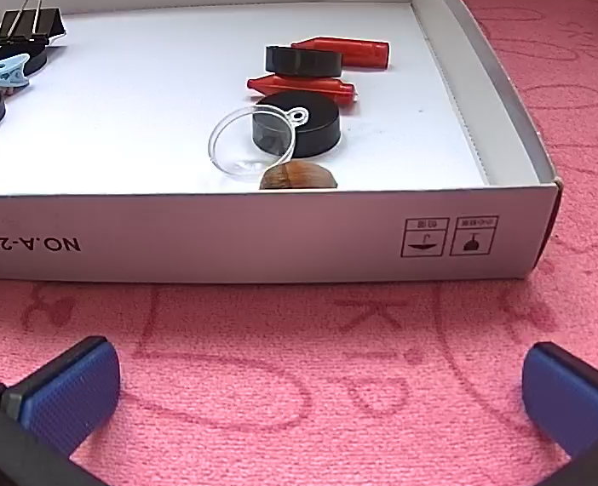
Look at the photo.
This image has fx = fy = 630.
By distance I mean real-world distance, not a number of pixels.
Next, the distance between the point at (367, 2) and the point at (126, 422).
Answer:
Estimated: 27.7 cm.
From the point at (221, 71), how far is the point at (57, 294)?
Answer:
Straight line: 14.4 cm.
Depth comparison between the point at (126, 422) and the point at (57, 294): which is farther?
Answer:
That would be the point at (57, 294).
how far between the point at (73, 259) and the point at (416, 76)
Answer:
Roughly 17.8 cm in a straight line.
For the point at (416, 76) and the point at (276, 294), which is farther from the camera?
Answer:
the point at (416, 76)
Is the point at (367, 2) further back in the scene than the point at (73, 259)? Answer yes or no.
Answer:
Yes.
